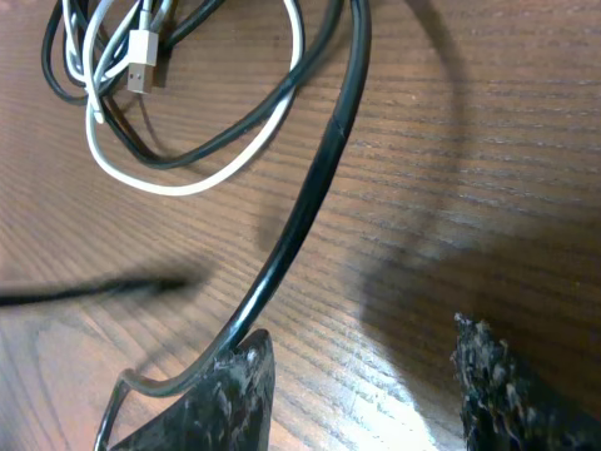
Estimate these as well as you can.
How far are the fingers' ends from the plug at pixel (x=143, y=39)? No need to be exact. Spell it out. seventeen centimetres
